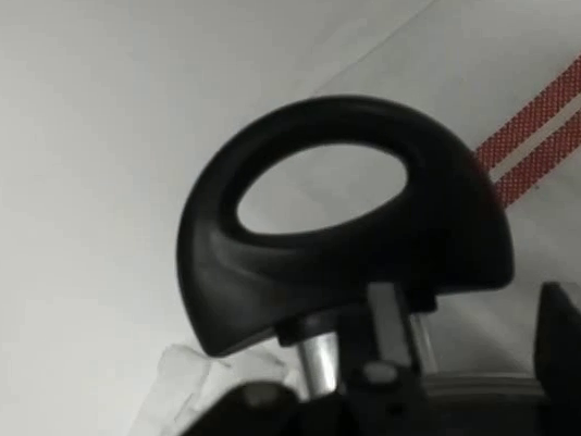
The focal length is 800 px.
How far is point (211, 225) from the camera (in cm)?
19.5
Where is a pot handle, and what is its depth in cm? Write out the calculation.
Position in the image: (346, 275)
Endpoints: (177, 246), (489, 179)
Apparent span = √((489 - 177)² + (246 - 179)²) = 319 px
Real span ≈ 7.9 cm
Depth = focal length × real span / apparent span = 800 × 7.9 / 319 = 19.8 cm
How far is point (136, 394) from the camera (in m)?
0.316
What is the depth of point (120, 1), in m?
0.355
